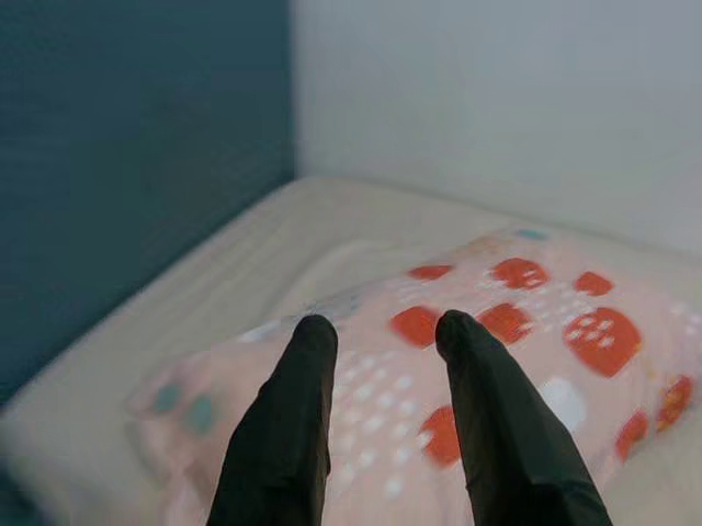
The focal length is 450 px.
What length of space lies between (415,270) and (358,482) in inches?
11.38

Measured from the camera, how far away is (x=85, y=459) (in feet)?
1.64

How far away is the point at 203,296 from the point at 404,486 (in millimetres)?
528

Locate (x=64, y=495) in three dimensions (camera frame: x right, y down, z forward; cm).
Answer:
(-32.7, 26.6, 50.3)

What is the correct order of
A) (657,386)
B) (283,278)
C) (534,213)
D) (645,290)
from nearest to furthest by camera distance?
(657,386) → (645,290) → (283,278) → (534,213)

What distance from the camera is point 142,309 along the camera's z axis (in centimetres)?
72.4

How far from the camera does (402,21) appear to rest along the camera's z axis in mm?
883

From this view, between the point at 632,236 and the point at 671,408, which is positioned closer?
the point at 671,408

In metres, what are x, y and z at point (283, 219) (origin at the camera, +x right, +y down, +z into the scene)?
(-0.147, -0.087, 0.938)

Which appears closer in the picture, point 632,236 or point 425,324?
point 425,324

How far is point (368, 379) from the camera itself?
0.40 metres

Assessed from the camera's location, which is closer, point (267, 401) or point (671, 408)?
point (267, 401)

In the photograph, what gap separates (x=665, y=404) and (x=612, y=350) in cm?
7.0

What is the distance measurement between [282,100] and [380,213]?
0.34 metres

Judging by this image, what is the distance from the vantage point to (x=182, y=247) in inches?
33.06

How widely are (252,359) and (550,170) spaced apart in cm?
73.9

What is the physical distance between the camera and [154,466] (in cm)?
44.3

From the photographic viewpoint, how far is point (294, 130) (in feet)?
3.57

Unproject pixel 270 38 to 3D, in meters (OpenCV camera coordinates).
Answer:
(-0.169, -0.454, 0.907)

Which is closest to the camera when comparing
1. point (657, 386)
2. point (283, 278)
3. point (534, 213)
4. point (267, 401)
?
point (267, 401)

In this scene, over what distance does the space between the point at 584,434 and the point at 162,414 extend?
1.294 feet

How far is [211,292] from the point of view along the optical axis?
765 millimetres

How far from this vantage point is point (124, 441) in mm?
516
